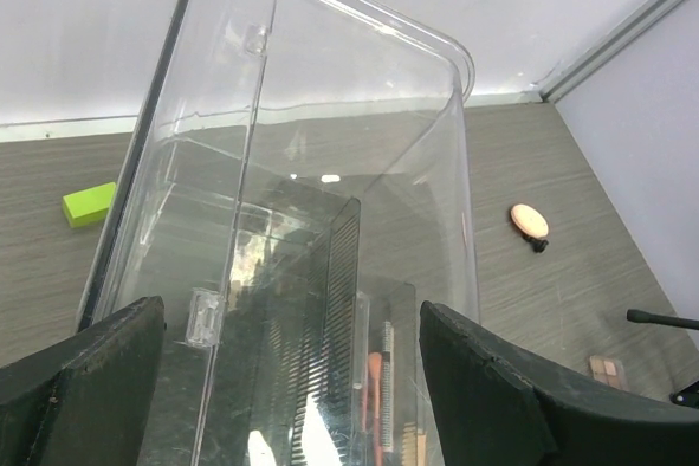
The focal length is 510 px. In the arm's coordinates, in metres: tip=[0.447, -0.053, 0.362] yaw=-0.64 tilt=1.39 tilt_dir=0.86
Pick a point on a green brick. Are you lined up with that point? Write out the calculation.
Green brick: at (86, 202)
Spot straight below the gripper: (142, 449)
Gap right in the image ≈ -0.084 m
Gap up in the image ≈ 0.209 m
Image right, in the arm's axes = (cos(yaw), sin(yaw)) = (cos(-0.64), sin(-0.64)) = (0.802, -0.597)
Image up, in the arm's axes = (-sin(yaw), cos(yaw)) = (0.597, 0.802)
Move = gap right × image right + gap up × image up = -0.084 × (0.802, -0.597) + 0.209 × (0.597, 0.802) = (0.057, 0.218) m
Goal = tip + move = (0.447, -0.053) + (0.057, 0.218) = (0.504, 0.165) m
Length of the move = √(0.057² + 0.218²) = 0.225 m
Lined up (within 0.02 m)? 0.225 ≥ 0.02, so no
